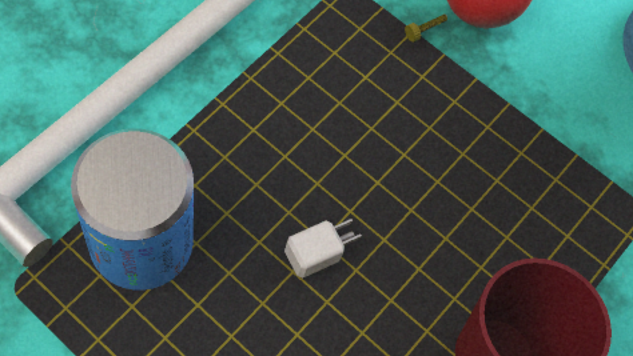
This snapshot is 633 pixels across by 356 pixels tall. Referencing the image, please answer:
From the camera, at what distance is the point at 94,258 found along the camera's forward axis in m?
0.579

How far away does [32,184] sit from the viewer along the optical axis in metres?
0.616

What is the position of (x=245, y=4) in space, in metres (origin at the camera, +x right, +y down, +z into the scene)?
(-0.057, -0.138, 0.696)

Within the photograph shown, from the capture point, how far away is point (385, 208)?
2.155ft

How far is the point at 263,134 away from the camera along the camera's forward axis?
2.194 feet

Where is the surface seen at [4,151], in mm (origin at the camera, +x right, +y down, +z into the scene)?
(-232, -20, 637)

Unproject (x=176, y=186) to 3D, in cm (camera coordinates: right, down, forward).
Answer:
(-8.4, 0.5, 52.3)

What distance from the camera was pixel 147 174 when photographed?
524 mm

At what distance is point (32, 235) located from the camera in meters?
0.585

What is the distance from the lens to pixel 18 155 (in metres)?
0.610

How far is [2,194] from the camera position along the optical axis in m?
0.597

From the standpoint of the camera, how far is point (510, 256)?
2.147 ft
